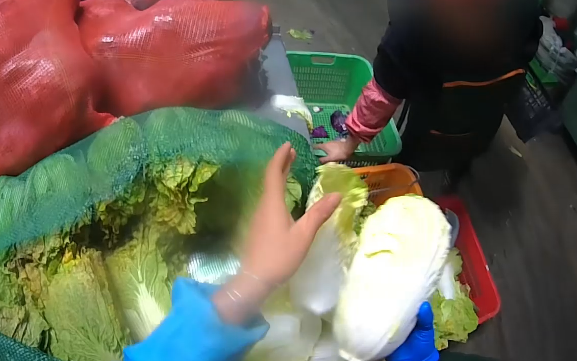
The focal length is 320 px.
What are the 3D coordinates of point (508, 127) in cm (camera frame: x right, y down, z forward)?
(201.7, -52.0, 232.1)

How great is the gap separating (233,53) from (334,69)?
35.07 inches

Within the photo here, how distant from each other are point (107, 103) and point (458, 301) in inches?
40.76

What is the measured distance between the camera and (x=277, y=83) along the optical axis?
892mm

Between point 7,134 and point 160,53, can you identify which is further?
point 160,53

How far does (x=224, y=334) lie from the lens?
22.9cm

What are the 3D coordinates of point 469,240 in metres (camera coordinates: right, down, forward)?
(0.903, 0.273, 1.343)

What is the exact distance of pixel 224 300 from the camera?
261 millimetres

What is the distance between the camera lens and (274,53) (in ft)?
3.095

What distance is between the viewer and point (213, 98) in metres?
0.732

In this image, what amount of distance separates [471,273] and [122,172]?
1.517m

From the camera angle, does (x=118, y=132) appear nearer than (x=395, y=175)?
Yes

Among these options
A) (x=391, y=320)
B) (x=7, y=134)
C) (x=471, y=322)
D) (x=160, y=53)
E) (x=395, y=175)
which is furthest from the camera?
(x=395, y=175)

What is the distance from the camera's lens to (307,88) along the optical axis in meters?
1.538

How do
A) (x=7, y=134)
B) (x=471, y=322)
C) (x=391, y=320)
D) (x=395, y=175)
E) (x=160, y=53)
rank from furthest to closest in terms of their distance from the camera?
1. (x=395, y=175)
2. (x=471, y=322)
3. (x=160, y=53)
4. (x=7, y=134)
5. (x=391, y=320)

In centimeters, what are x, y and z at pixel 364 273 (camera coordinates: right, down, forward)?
(7.3, 8.6, 28.2)

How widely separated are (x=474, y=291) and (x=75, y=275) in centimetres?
155.8

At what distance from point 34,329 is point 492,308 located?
1546mm

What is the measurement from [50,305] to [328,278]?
41.8cm

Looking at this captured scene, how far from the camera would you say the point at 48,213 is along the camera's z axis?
0.399 metres

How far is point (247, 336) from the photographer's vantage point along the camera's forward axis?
240 millimetres

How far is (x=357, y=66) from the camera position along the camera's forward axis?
143.3 centimetres

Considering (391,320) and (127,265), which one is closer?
(391,320)
